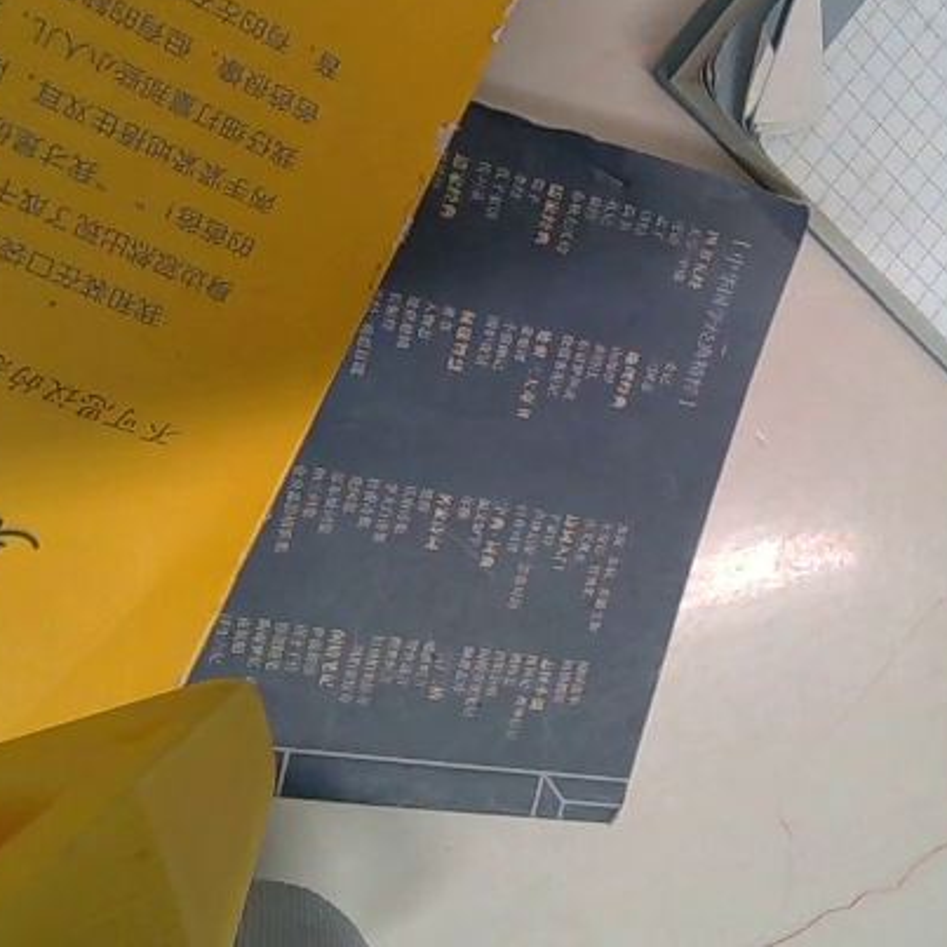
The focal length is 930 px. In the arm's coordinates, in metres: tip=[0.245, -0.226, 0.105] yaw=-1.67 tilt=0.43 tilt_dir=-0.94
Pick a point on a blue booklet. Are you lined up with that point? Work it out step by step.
Blue booklet: pixel (450, 616)
Where the gripper would land: (476, 509)
Offset right in the picture ≈ -0.005 m
Offset up in the picture ≈ -0.020 m
Picture right, in the arm's axes = (cos(yaw), sin(yaw)) = (cos(-1.67), sin(-1.67)) = (-0.099, -0.995)
Picture up, in the arm's axes = (-sin(yaw), cos(yaw)) = (0.995, -0.099)
Move = offset right * picture right + offset up * picture up = -0.005 * (-0.099, -0.995) + (-0.020) * (0.995, -0.099) = (-0.019, 0.007) m
New position = tip + move = (0.245, -0.226) + (-0.019, 0.007) = (0.226, -0.219) m
Length of the move = sqrt((-0.019)^2 + 0.007^2) = 0.02025 m
Lined up (within 0.02 m)? 0.02025 >= 0.02, so no
